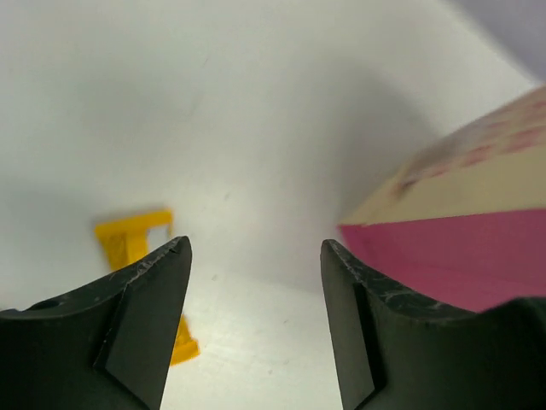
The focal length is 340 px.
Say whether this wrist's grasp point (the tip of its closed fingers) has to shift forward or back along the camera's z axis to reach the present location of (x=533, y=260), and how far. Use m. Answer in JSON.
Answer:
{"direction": "forward", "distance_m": 0.048}

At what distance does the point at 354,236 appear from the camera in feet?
1.190

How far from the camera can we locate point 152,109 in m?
0.312

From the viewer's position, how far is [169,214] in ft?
1.010

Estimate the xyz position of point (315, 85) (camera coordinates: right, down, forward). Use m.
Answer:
(0.055, -0.138, 0.376)

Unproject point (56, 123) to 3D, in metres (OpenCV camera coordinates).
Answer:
(-0.179, -0.072, 0.283)

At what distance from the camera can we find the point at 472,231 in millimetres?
227

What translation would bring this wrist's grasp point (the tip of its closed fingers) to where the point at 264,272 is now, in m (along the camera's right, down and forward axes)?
(0.003, 0.052, 0.206)

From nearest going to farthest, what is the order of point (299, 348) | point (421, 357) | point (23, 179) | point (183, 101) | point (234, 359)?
point (421, 357) < point (23, 179) < point (183, 101) < point (234, 359) < point (299, 348)

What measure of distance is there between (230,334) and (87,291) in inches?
10.98

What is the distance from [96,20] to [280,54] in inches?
7.00

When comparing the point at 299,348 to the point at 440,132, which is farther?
the point at 440,132

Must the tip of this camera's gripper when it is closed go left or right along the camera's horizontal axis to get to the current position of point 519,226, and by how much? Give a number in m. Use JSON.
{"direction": "right", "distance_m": 0.155}

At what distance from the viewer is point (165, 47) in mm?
315

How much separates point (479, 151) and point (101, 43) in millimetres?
337

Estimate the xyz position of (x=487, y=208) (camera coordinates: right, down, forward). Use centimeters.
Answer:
(14.1, 0.0, 21.1)

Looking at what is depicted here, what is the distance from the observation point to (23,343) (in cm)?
5.1

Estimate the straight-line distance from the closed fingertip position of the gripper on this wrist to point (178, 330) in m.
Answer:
0.186

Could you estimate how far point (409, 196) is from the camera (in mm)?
312

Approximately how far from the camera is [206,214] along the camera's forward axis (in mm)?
332

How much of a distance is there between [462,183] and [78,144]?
1.040 ft

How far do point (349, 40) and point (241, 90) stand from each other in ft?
0.500

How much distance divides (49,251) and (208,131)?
0.582 ft

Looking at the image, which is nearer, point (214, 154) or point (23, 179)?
point (23, 179)

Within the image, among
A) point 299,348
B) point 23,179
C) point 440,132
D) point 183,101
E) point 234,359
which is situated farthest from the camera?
point 440,132

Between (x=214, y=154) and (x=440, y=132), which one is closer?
(x=214, y=154)

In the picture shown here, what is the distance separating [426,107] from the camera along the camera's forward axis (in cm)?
43.8
